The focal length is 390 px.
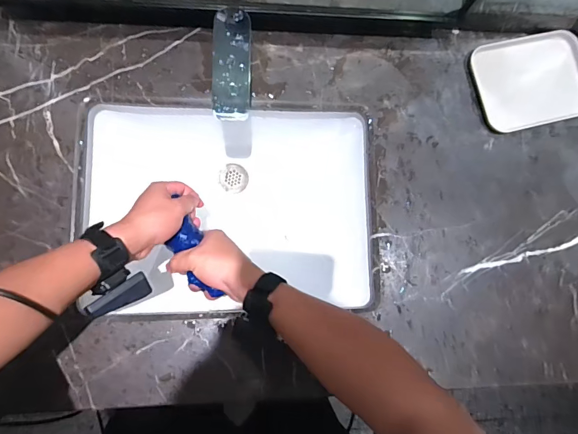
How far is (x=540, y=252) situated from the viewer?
2.054ft

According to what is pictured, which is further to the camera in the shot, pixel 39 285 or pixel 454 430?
pixel 39 285

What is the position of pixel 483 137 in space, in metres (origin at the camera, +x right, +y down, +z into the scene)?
(0.319, -0.130, 0.641)

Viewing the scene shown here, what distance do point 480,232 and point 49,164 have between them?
657 millimetres

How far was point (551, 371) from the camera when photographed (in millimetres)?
604

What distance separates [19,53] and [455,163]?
0.681 metres

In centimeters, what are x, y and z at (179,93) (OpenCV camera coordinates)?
(-16.7, -18.7, 58.8)

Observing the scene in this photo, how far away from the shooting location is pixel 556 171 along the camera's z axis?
0.658 meters

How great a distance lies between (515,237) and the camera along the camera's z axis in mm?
626

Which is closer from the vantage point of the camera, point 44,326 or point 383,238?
point 44,326

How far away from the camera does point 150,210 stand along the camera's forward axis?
0.451 m

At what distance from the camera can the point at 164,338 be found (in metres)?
0.537

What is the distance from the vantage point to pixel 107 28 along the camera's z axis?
58.6 cm

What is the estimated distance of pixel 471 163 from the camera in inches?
24.80

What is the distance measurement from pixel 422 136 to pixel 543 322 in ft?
1.150

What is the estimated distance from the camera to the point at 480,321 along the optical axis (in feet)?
1.982

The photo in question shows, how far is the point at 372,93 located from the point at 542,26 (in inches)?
12.13

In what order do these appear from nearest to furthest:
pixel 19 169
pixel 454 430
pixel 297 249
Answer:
1. pixel 454 430
2. pixel 19 169
3. pixel 297 249

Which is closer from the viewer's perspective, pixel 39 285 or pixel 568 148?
pixel 39 285

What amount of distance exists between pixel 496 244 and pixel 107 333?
1.966 ft

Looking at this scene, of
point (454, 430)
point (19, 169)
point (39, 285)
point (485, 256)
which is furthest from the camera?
point (485, 256)

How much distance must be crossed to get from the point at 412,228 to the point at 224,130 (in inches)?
14.79

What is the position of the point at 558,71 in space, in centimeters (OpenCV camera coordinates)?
(46.2, -24.9, 67.3)
